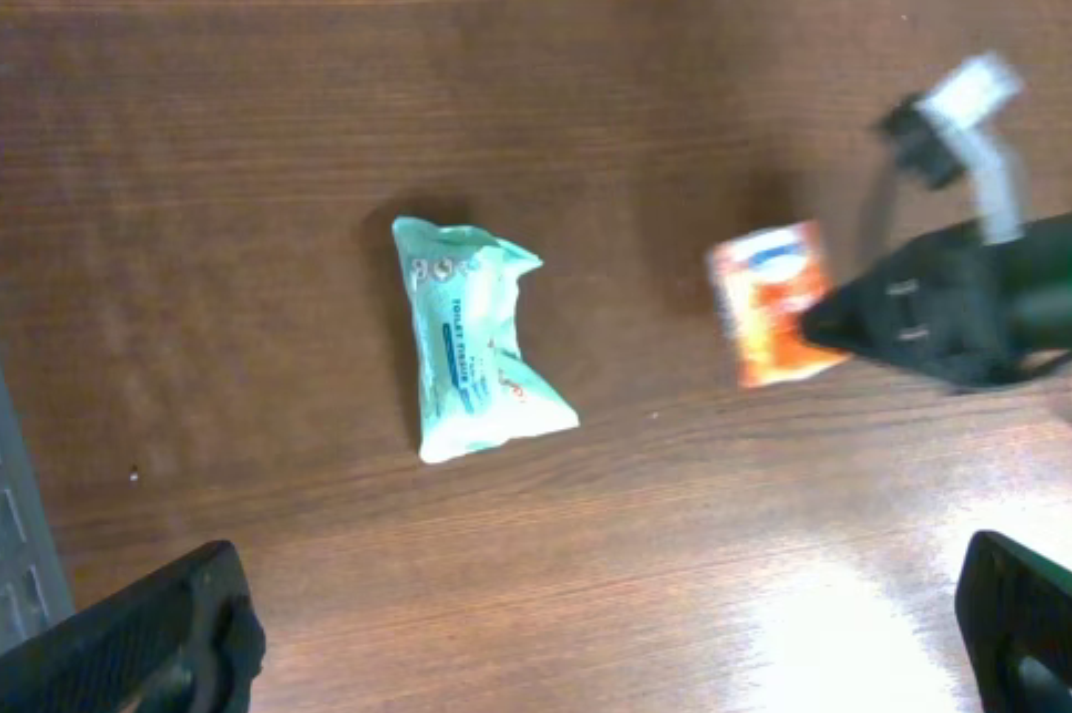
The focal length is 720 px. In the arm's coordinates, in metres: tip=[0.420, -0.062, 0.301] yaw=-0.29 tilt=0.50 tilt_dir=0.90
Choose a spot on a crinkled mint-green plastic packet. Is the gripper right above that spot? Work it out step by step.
Crinkled mint-green plastic packet: at (490, 401)
Going straight down, the gripper lands at: (499, 392)
Error right in the image ≈ -0.004 m
Error up in the image ≈ -0.005 m
Image right, in the arm's axes = (cos(yaw), sin(yaw)) = (cos(-0.29), sin(-0.29)) = (0.958, -0.286)
Image up, in the arm's axes = (-sin(yaw), cos(yaw)) = (0.286, 0.958)
Move = error right × image right + error up × image up = -0.004 × (0.958, -0.286) + (-0.005) × (0.286, 0.958) = (-0.005, -0.004) m
Target = tip + move = (0.420, -0.062) + (-0.005, -0.004) = (0.415, -0.066) m
Distance to move = √((-0.005)² + (-0.004)²) = 0.006 m
Lined up (within 0.02 m)? 0.006 < 0.02, so yes
